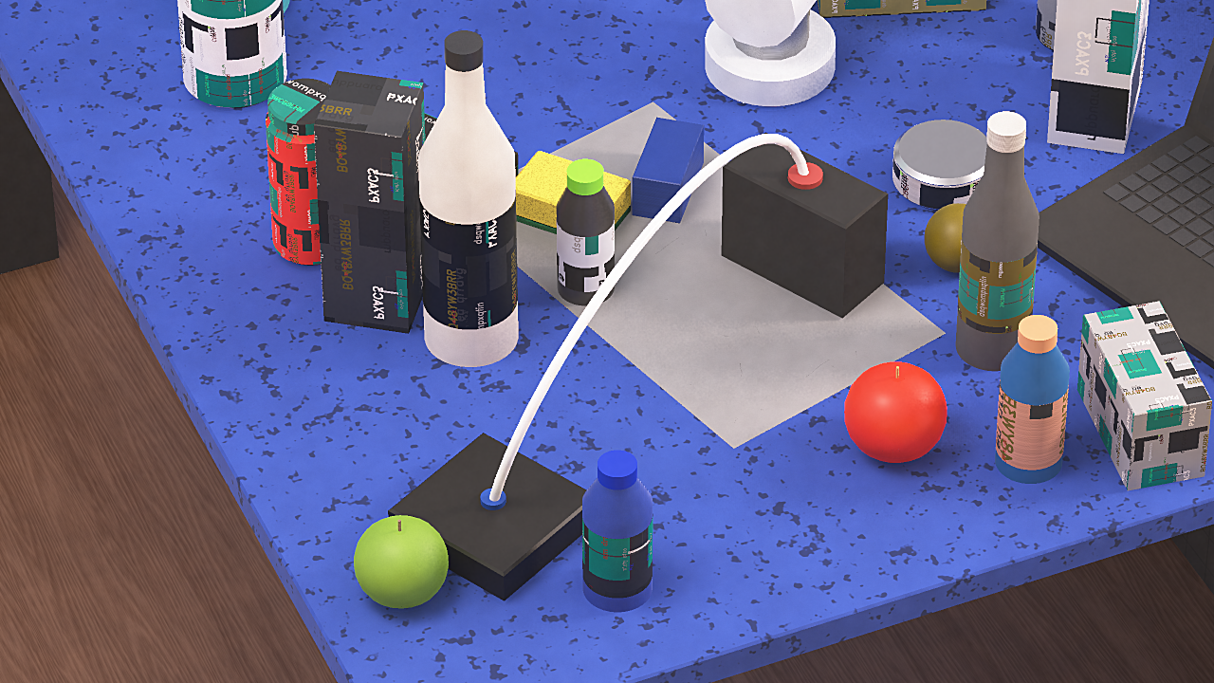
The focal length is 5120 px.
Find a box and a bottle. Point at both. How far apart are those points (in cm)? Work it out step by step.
Box: at (1144, 396), depth ≈ 395.5 cm
Bottle: at (1032, 404), depth ≈ 394.4 cm
Difference in the image plane ≈ 8.8 cm
Depth difference = 395.5 - 394.4 = 1.1 cm
Distance = sqrt(difference in the image plane^2 + depth difference^2) = sqrt(8.8^2 + 1.1^2) = 8.9 cm
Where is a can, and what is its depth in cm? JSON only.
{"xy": [939, 162], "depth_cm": 423.9}
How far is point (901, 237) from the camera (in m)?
4.222
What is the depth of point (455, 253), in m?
4.025
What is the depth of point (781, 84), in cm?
433.0
